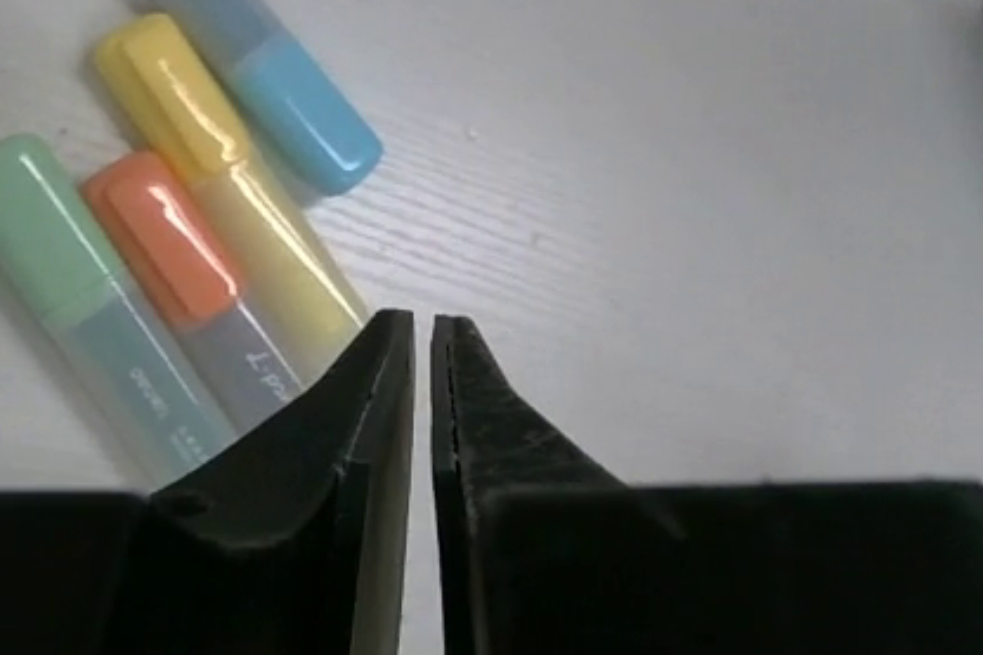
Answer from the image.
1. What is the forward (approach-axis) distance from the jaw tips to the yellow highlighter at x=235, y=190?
80 mm
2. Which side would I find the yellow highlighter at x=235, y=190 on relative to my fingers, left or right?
left
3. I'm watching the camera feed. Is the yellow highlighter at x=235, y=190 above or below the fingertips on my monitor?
above
